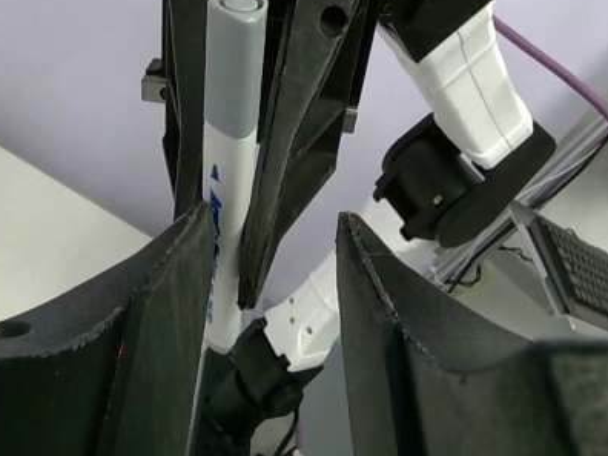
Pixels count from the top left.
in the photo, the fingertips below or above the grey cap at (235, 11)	below
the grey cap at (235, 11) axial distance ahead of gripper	1.5cm
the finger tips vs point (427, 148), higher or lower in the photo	lower
